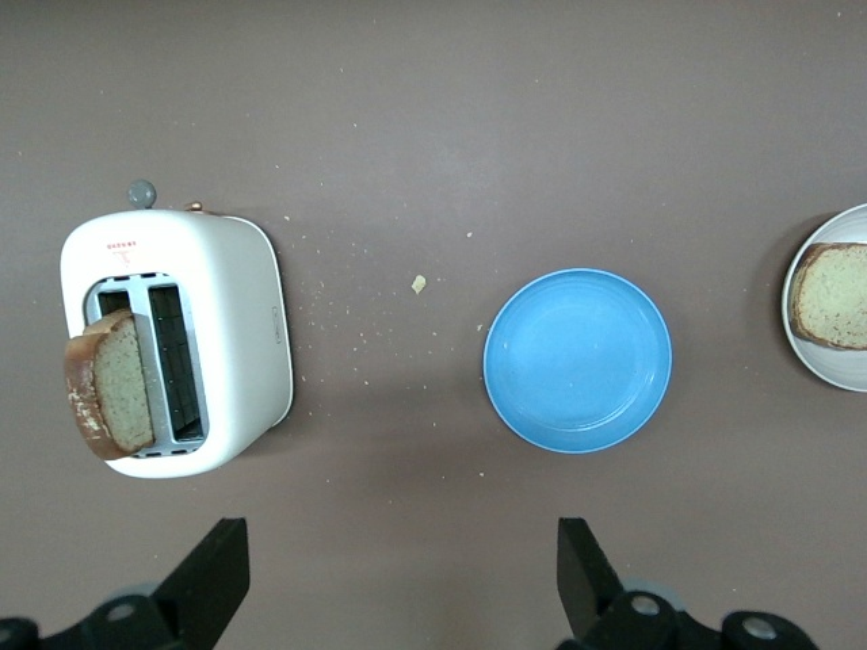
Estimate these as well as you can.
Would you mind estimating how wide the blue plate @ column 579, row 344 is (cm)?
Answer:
19.8
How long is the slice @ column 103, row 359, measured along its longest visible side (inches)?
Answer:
4.1
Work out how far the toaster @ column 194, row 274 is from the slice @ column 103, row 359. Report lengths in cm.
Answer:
8.9
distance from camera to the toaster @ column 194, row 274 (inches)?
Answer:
16.2
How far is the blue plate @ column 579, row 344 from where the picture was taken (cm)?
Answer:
56.7
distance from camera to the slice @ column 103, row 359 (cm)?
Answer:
37.6
